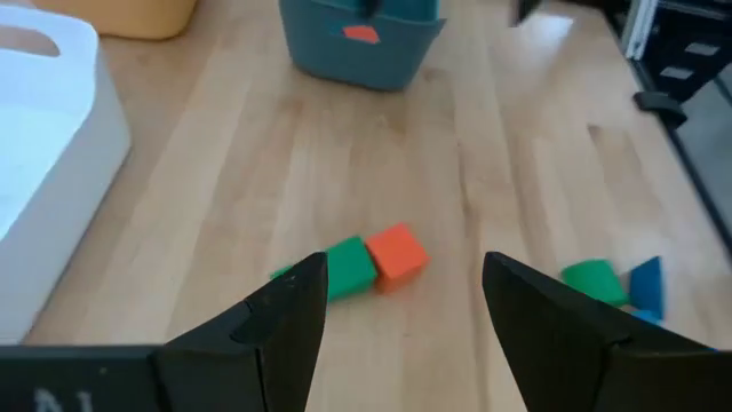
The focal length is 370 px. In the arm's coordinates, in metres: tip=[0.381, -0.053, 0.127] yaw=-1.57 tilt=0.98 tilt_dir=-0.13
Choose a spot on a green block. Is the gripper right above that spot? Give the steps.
Green block: pixel (347, 267)
Where the gripper would land: (346, 372)
Offset right in the picture ≈ -0.004 m
Offset up in the picture ≈ 0.056 m
Picture right, in the arm's axes = (cos(yaw), sin(yaw)) = (cos(-1.57), sin(-1.57)) = (0.001, -1.000)
Picture up, in the arm's axes = (-sin(yaw), cos(yaw)) = (1.000, 0.001)
Move = offset right · picture right + offset up · picture up = -0.004 · (0.001, -1.000) + 0.056 · (1.000, 0.001) = (0.056, 0.004) m
Target = tip + move = (0.381, -0.053) + (0.056, 0.004) = (0.437, -0.049) m
Length of the move = √(0.056² + 0.004²) = 0.056 m
Lined up (within 0.02 m)? 0.056 ≥ 0.02, so no
